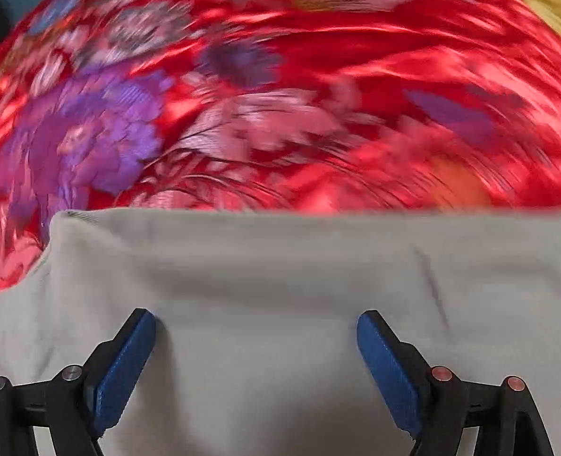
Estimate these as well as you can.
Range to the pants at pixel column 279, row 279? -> Approx. 11.6 cm.
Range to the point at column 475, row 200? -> Approx. 13.1 cm.
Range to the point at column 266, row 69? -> Approx. 18.4 cm.
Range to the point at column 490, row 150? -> Approx. 14.6 cm.
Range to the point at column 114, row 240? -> Approx. 11.6 cm.
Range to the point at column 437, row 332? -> Approx. 10.5 cm.
